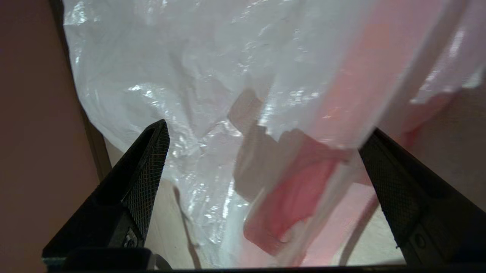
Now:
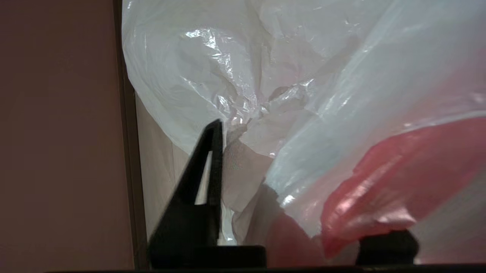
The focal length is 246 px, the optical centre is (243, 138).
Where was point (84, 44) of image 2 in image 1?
[31, 69]
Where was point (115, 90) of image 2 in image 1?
[73, 109]
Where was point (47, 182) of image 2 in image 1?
[21, 209]
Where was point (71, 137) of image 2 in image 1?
[38, 161]
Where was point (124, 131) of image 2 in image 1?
[90, 147]
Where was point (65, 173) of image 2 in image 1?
[39, 196]
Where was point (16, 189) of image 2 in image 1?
out of view
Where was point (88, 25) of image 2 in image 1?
[31, 49]
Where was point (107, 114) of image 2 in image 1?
[70, 133]
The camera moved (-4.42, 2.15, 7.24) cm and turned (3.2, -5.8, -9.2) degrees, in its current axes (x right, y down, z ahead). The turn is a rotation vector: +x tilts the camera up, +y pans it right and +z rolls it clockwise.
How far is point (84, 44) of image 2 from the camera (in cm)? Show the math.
In image 1: (31, 69)
Lens distortion: small
Corrected for the turn = (31, 69) rotated by (-3.2, 5.8, 9.2) degrees = (85, 60)
Disparity in y = 60 − 44 = 16 px
Pixels from centre = 60 − 138 = -78 px
Depth = (focal length × move down − pixels from centre × move ahead) / disparity = (246 × 2.15 − (-78) × 7.24) / 16 = (528.9 − (-564.72)) / 16 = 1093.62 / 16 = 68.4 cm
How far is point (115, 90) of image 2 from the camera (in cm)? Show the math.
In image 1: (73, 109)
Lens distortion: small
Corrected for the turn = (73, 109) rotated by (-3.2, 5.8, 9.2) degrees = (114, 101)
Disparity in y = 101 − 90 = 11 px
Pixels from centre = 101 − 138 = -37 px
Depth = (focal length × move down − pixels from centre × move ahead) / disparity = (246 × 2.15 − (-37) × 7.24) / 11 = (528.9 − (-267.88)) / 11 = 796.78 / 11 = 72.4 cm
